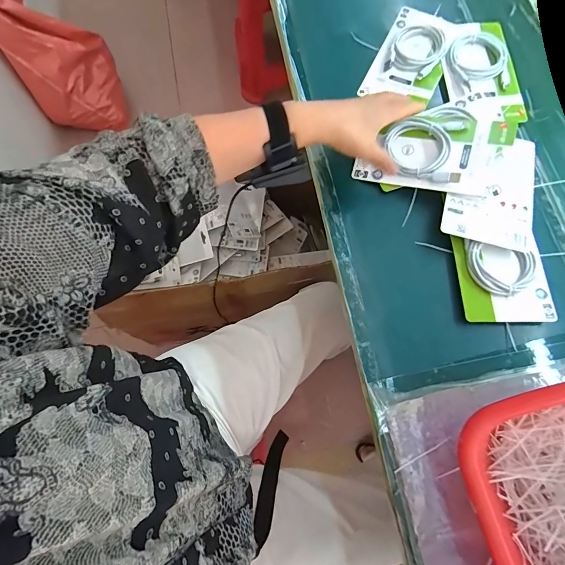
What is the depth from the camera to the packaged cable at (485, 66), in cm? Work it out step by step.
Edge pixels: (488, 22), (516, 123)
Physical size parallel to the image plane: about 15.1 cm
Size in pixels = sqrt((516 - 488)^2 + (123 - 22)^2) = 105 px
Focal length: about 340 px
Depth = focal length * physical size / size in pixels = 340 * 15.1 / 105 = 48.9 cm
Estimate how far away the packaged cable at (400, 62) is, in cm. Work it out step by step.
Edge pixels: (408, 6), (363, 96)
Physical size parallel to the image plane: about 14.8 cm
Size in pixels = sqrt((408 - 363)^2 + (96 - 6)^2) = 101 px
Depth = focal length * physical size / size in pixels = 340 * 14.8 / 101 = 49.8 cm
